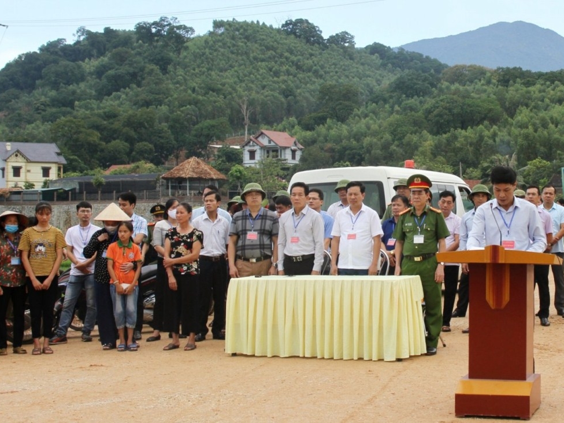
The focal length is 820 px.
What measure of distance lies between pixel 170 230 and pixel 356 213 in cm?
205

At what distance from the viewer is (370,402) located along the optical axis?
5.78 m

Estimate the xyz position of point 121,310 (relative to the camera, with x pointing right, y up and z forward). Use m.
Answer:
(-1.78, -1.10, 9.15)

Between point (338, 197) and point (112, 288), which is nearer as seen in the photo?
point (112, 288)

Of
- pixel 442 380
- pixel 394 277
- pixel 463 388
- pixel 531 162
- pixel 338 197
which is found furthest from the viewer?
pixel 531 162

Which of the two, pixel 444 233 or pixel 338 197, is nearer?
pixel 444 233

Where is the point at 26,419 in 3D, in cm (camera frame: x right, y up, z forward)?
(-176, -143, 569)

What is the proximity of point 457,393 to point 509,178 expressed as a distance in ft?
6.38

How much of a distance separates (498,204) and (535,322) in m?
3.81

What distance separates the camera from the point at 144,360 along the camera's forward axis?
27.2ft

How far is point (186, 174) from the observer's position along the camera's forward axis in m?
71.0

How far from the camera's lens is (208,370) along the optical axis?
742 centimetres

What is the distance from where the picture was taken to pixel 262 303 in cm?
812

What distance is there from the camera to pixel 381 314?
7654 mm

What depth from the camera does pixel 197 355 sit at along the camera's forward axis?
333 inches

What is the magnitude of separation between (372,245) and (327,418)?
12.1 feet

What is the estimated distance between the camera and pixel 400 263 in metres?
8.50

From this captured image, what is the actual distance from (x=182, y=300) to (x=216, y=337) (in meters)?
0.91

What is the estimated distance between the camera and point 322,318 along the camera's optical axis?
7.88 m

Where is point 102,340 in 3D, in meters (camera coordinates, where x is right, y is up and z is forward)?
(-2.01, -1.44, 9.26)

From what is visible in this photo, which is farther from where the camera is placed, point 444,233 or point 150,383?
point 444,233

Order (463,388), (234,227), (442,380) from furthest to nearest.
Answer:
(234,227)
(442,380)
(463,388)

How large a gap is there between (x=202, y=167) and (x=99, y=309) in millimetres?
64521
